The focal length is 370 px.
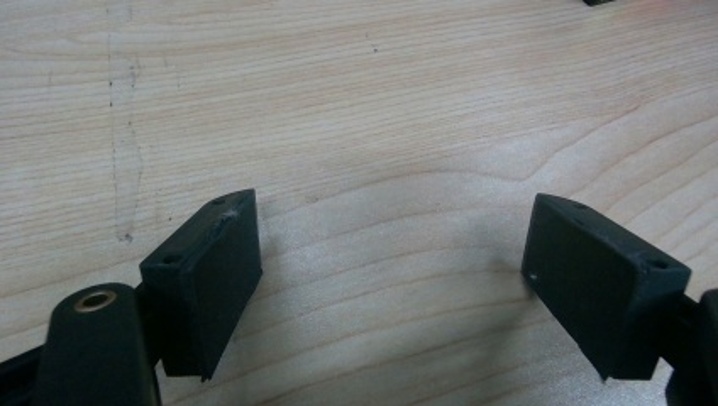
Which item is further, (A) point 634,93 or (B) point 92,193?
(A) point 634,93

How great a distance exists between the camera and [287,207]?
0.368ft

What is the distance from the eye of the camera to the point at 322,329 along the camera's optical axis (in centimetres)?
9.6

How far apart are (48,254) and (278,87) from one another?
0.088m

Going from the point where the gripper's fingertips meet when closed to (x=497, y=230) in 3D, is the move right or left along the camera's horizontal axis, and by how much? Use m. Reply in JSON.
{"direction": "right", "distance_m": 0.031}

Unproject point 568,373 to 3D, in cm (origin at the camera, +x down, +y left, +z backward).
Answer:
(4.2, -5.2, -9.1)

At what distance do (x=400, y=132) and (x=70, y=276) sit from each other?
0.107 metres

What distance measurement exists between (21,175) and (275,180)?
0.081m

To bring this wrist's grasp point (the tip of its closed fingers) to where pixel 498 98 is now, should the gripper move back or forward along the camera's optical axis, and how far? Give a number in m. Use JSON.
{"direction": "forward", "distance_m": 0.020}

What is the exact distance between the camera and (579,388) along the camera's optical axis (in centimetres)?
9.0

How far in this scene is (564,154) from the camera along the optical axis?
0.122 meters

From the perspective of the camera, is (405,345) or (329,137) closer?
(405,345)

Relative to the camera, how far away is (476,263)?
0.343 feet

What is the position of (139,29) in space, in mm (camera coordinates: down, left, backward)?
(-71, 89, -148)

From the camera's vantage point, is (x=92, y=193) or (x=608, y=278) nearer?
(x=608, y=278)

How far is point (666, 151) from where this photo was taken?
0.123 meters

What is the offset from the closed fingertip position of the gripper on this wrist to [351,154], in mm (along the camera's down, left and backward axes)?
(-24, 12, -8)

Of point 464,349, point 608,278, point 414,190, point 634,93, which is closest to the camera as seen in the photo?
point 608,278

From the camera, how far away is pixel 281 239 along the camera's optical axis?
0.107m

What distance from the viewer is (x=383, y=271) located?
10.3 cm

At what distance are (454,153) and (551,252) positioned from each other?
0.051 m

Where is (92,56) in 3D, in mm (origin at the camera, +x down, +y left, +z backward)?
(-57, 103, -141)

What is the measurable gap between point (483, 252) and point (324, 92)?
7.8cm

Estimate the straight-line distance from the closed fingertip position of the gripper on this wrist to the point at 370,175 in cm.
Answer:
1.8

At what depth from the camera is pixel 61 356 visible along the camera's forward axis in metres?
0.050

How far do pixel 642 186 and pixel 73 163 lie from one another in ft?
0.603

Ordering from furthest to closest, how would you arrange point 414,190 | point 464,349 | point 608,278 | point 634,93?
point 634,93 > point 414,190 > point 464,349 > point 608,278
